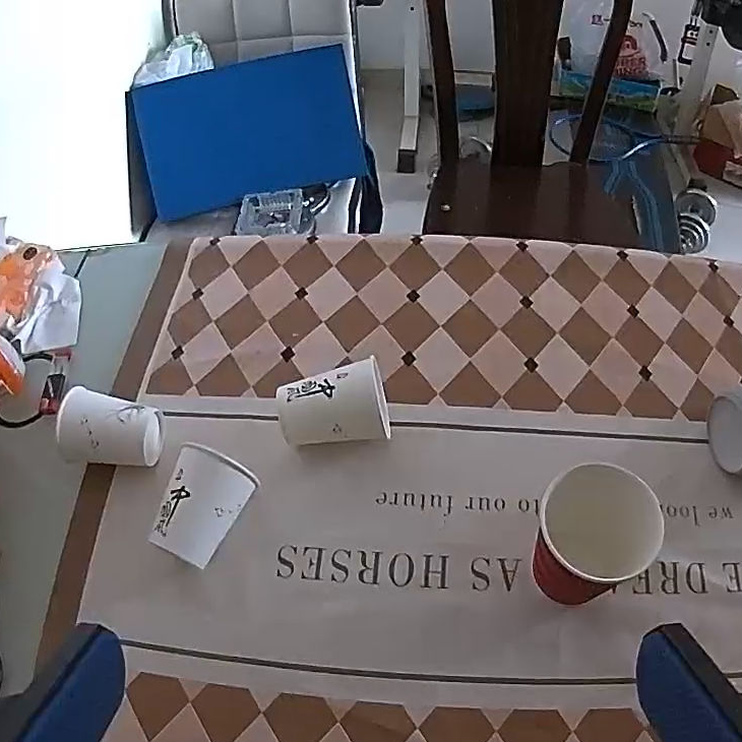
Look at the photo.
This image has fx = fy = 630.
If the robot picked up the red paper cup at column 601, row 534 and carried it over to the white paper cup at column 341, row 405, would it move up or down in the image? Up.
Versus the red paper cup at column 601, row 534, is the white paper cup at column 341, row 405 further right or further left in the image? Left.
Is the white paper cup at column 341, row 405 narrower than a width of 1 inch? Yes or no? No.
